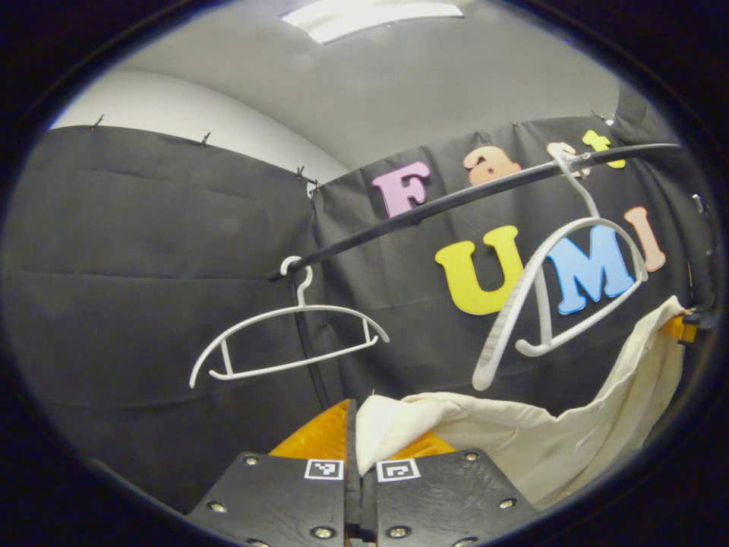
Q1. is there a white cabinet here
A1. Nope.

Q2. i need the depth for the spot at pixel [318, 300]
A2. Approximately 1.01 m.

